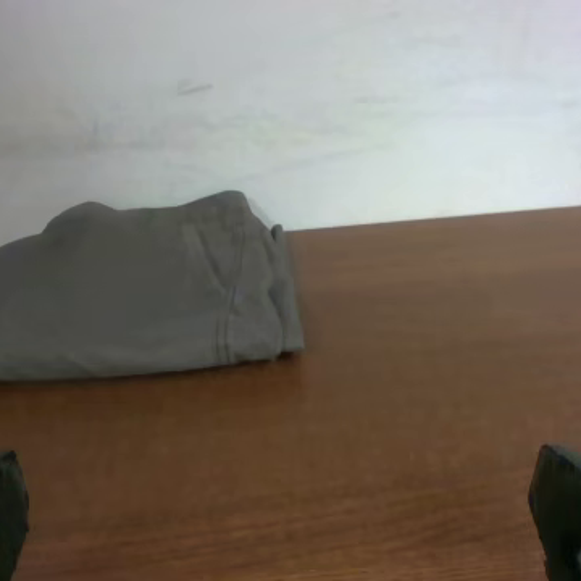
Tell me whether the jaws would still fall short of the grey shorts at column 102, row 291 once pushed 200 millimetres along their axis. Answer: yes
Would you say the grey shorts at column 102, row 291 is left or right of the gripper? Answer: left
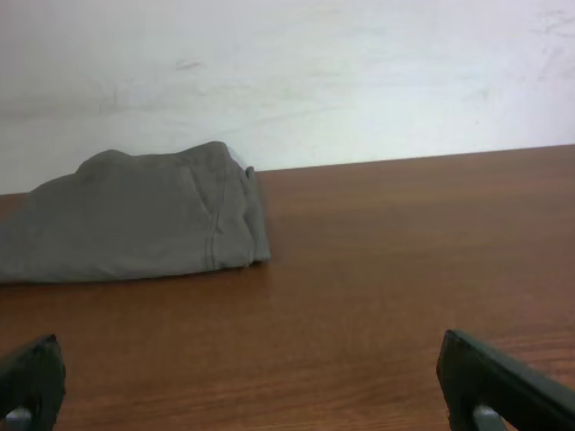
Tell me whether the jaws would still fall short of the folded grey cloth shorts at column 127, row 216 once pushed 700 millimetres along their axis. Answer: no
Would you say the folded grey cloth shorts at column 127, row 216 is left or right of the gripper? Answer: left
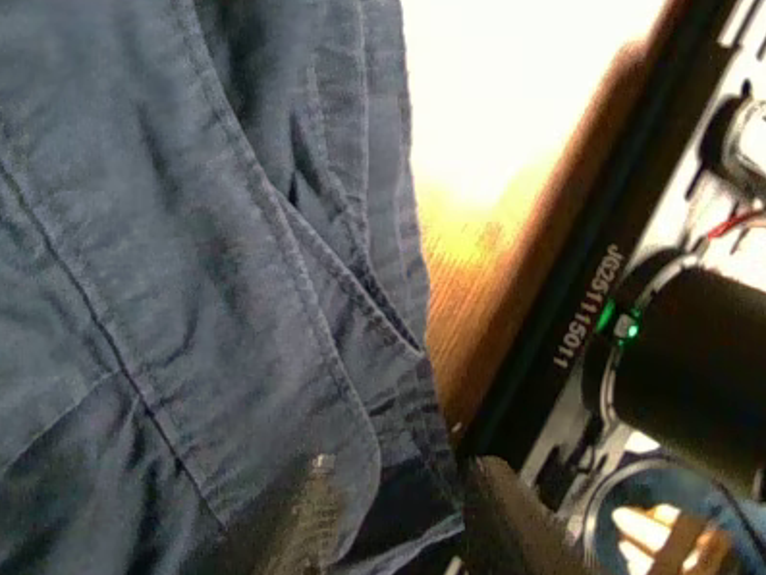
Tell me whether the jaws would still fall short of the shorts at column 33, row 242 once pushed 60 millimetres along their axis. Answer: no
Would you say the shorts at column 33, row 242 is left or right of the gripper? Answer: left
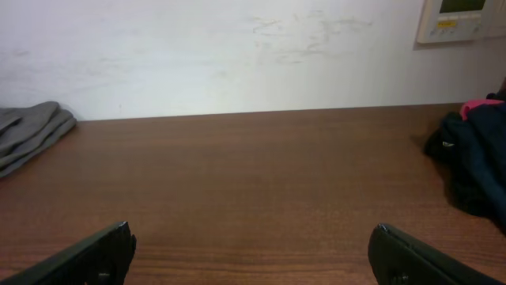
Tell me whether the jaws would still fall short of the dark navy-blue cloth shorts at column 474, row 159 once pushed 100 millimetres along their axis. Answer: yes
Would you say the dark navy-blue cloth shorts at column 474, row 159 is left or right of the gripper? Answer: right
